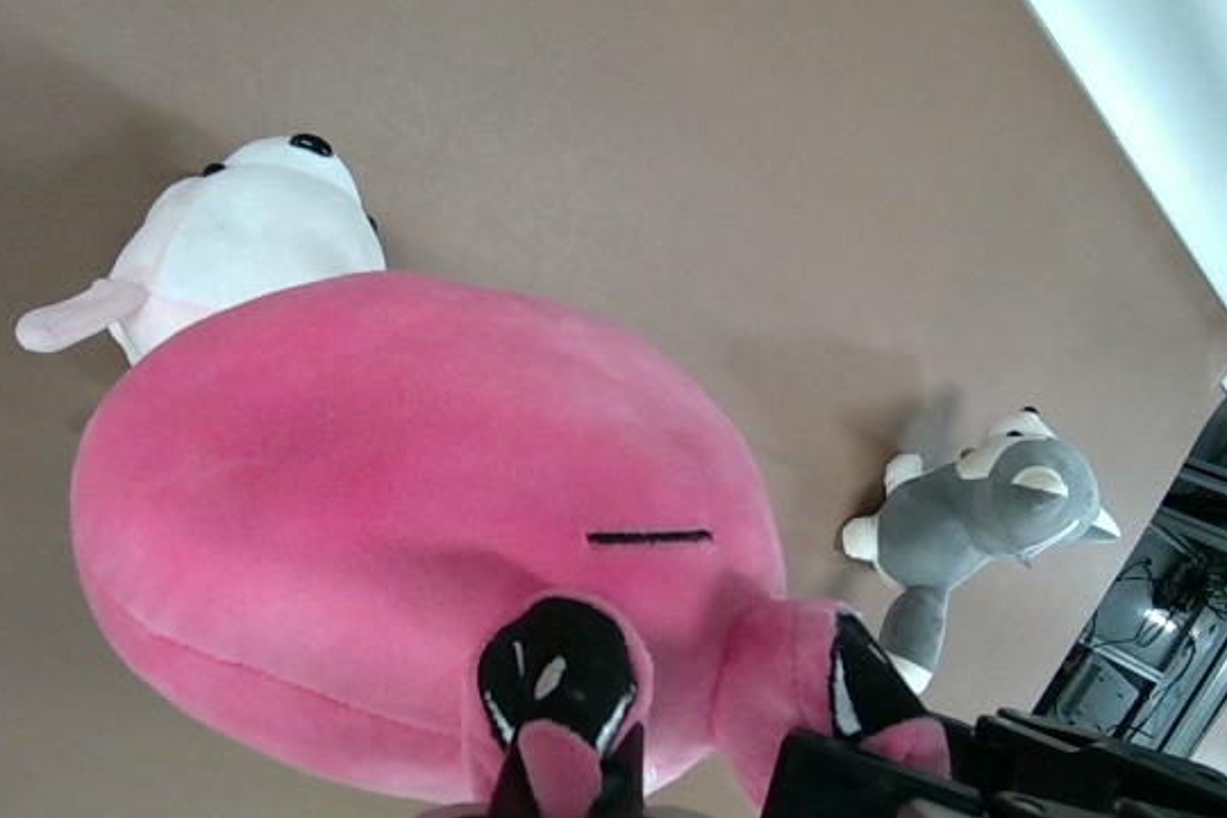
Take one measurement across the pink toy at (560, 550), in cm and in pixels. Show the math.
True size ≈ 12.1 cm
Edge pixels: (267, 750), (735, 432)
Size in pixels = √((735 − 267)² + (750 − 432)²) = 566 px
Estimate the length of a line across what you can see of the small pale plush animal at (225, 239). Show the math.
True size ≈ 12.8 cm
Edge pixels: (24, 316), (358, 190)
Size in pixels = √((358 − 24)² + (316 − 190)²) = 357 px
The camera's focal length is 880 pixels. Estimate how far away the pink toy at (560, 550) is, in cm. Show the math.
Distance from the camera = focal length × true size ÷ size in pixels = 880 × 12.1 ÷ 566 = 18.8 cm
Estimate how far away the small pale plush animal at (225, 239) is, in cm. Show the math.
Distance from the camera = focal length × true size ÷ size in pixels = 880 × 12.8 ÷ 357 = 31.6 cm
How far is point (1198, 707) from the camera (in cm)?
153.5
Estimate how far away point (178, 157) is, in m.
0.432
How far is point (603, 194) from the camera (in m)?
0.559
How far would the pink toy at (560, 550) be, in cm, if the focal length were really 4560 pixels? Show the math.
Distance from the camera = focal length × true size ÷ size in pixels = 4560 × 12.1 ÷ 566 = 97.5 cm
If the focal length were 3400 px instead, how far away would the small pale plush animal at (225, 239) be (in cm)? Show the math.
Distance from the camera = focal length × true size ÷ size in pixels = 3400 × 12.8 ÷ 357 = 121.9 cm
